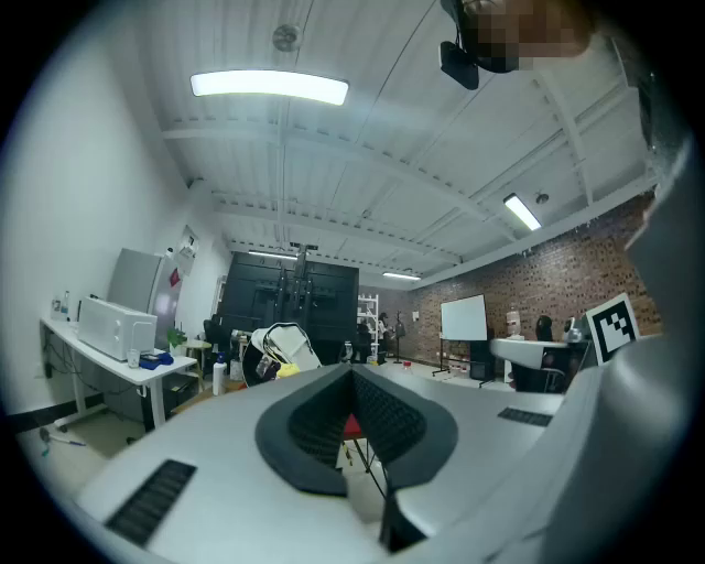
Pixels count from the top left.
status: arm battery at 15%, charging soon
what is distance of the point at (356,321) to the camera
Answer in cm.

152 cm

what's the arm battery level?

15%

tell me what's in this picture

a fisheye view from a gripper of a large room with a white table on the left, a brick wall on the right and a whiteboard in the back.

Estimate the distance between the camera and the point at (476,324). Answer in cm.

302 cm

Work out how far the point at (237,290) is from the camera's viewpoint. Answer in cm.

130 cm

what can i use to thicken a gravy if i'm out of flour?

cornstarch mixed with cold water

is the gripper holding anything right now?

no, the jaws look empty.

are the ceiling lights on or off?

they're on

